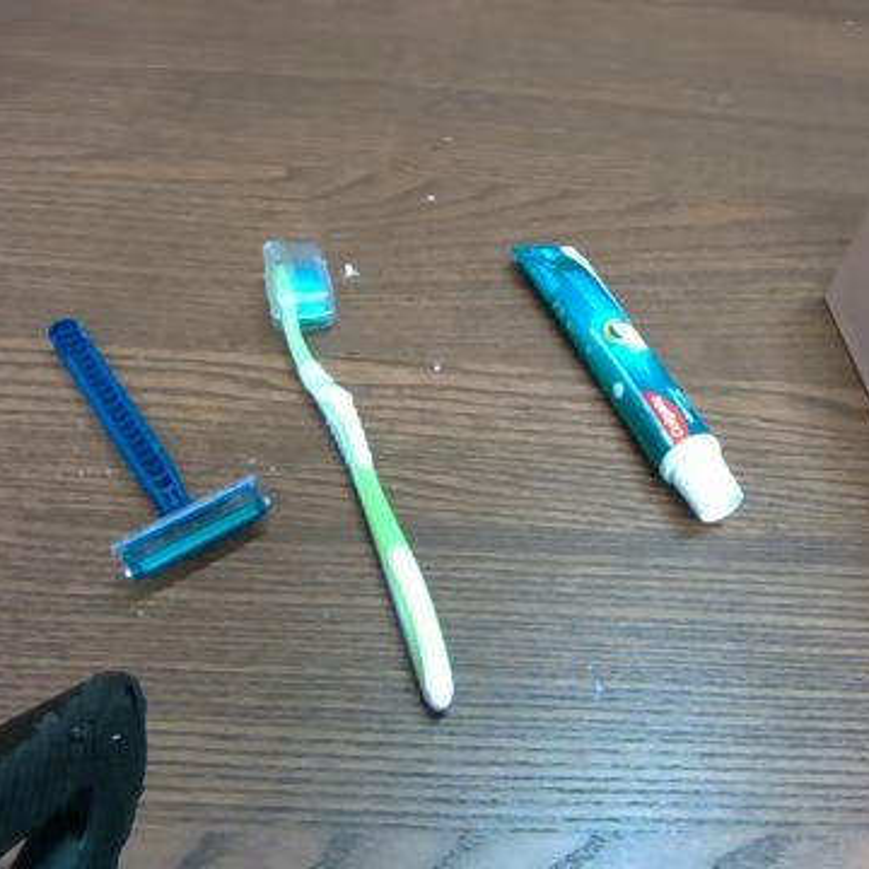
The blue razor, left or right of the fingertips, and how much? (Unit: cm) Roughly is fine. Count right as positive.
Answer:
-10
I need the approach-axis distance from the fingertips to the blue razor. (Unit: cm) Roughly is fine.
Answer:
12
